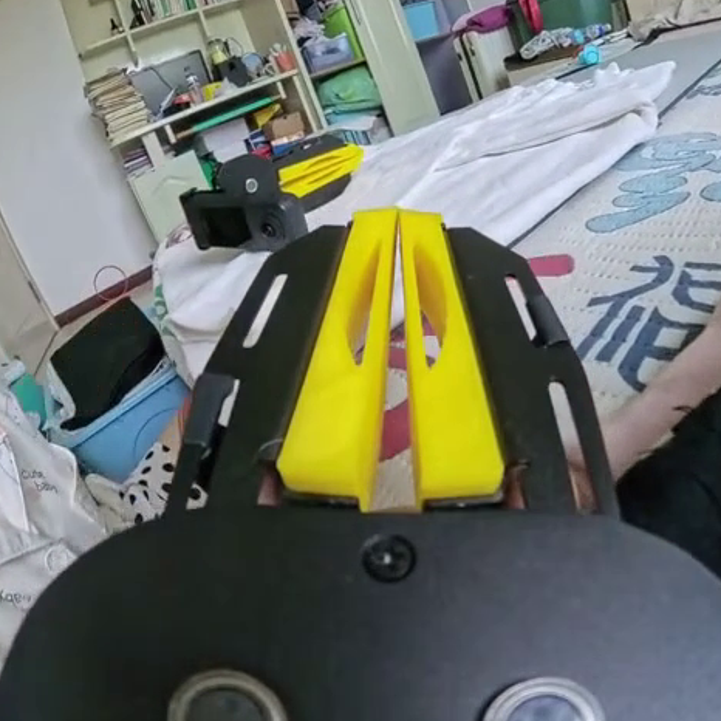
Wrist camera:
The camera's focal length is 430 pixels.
does the point at column 641, row 175 sit closer to the lens than the point at column 426, row 6 does
[A] Yes [B] No

A

Work out how far the point at column 31, row 231 is from the camera's viewpoint.
[A] 3042 mm [B] 4361 mm

A

Which of the point at column 115, row 404 and the point at column 650, row 313 is at the greater distance from the camera?
[A] the point at column 650, row 313 [B] the point at column 115, row 404

B

If I'm looking through this camera, how far away is the point at column 11, row 177?
[A] 5591 mm [B] 11228 mm [C] 2784 mm

C

How far away from the viewer does the point at column 71, row 389 sit?
[A] 545 mm [B] 1960 mm [C] 1034 mm

C

If I drew a straight line from the point at column 71, row 389 to the point at column 11, row 177, how long would it be?
[A] 1634 mm [B] 843 mm [C] 3165 mm

C

